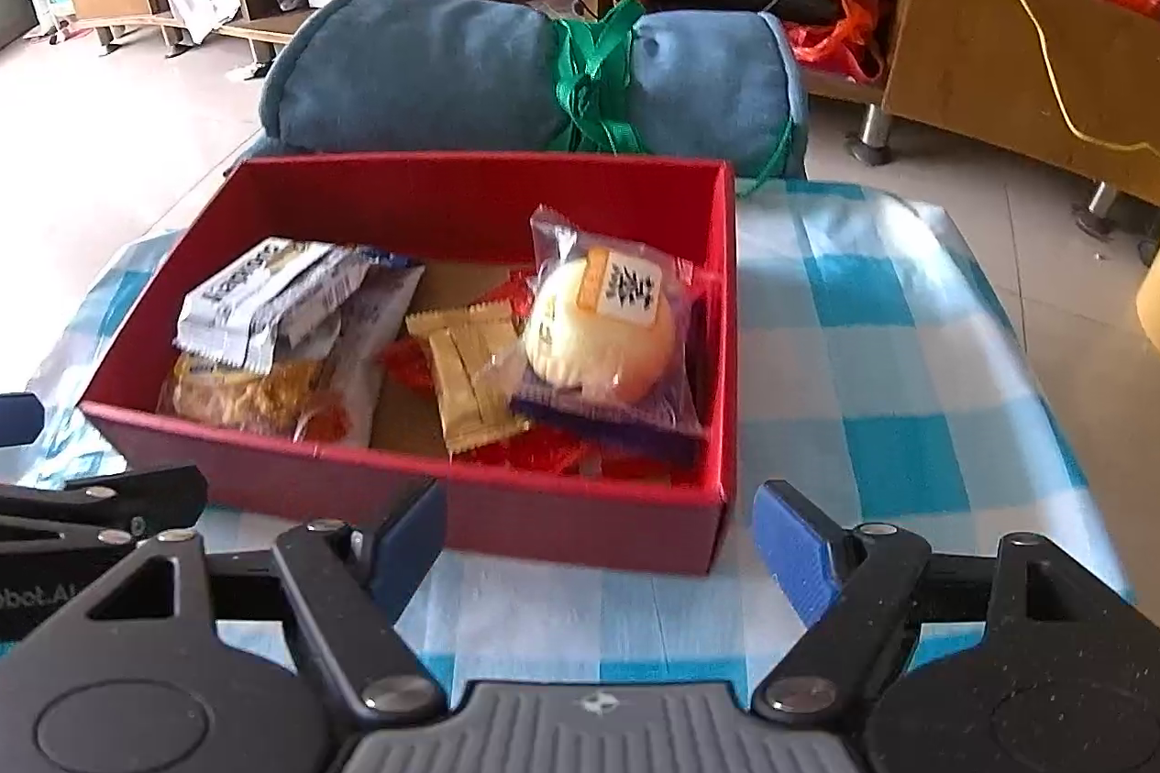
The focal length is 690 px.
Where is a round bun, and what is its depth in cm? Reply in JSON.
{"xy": [615, 359], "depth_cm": 25.2}
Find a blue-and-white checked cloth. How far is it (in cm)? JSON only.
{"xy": [890, 397], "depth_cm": 31.3}
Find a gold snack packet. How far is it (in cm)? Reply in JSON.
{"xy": [462, 338], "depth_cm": 29.6}
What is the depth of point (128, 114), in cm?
113.5
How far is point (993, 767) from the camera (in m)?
0.04
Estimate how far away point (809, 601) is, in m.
0.10
